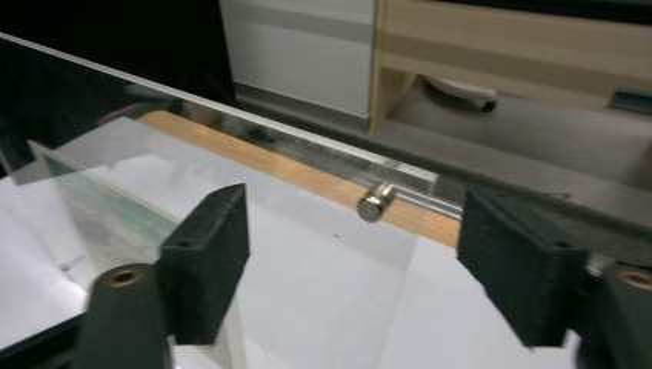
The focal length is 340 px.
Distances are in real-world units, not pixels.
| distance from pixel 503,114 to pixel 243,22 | 1.31 m |
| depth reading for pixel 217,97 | 1.48 m |
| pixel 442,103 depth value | 1.71 m |
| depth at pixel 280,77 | 1.64 m |
